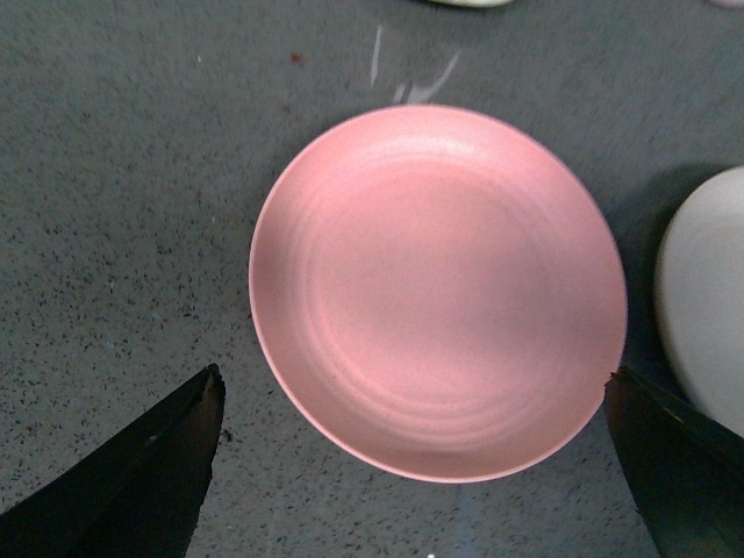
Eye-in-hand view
teleop here, will the pink plate fit between the pads at 40 cm open? Reply YES or NO.
YES
Where along the depth axis is the pink plate, counting from the camera, in cm? Number only.
28.8
